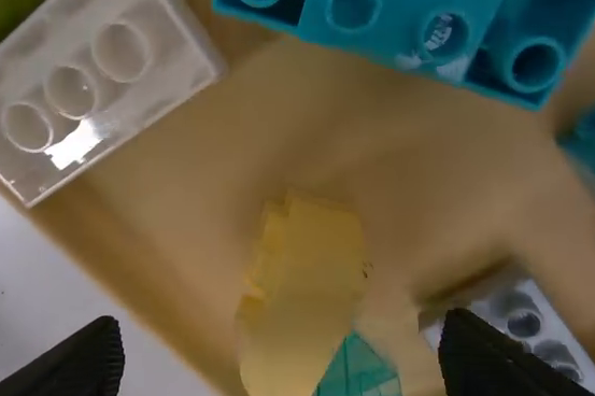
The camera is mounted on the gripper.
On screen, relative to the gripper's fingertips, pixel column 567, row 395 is lower.
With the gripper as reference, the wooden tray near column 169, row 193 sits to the left.
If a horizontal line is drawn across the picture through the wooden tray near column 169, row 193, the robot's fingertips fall below it.
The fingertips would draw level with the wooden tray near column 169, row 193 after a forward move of 3.9 cm.
